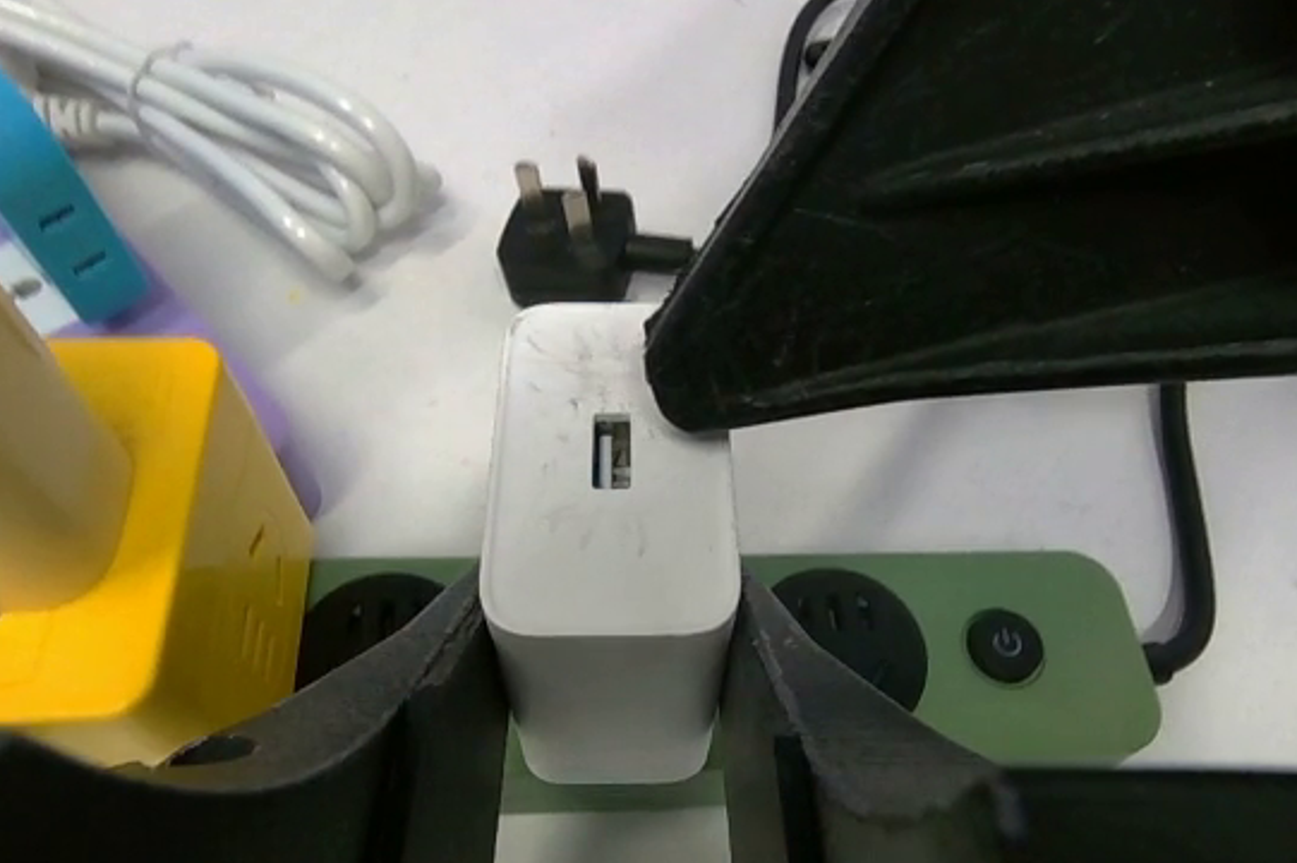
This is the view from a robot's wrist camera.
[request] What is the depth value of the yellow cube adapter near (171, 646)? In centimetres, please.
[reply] Roughly 12 centimetres
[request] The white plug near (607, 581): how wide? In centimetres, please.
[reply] Roughly 3 centimetres
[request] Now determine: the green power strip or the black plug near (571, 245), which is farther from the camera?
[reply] The black plug
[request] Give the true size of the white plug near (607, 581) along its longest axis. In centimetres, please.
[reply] Roughly 8 centimetres
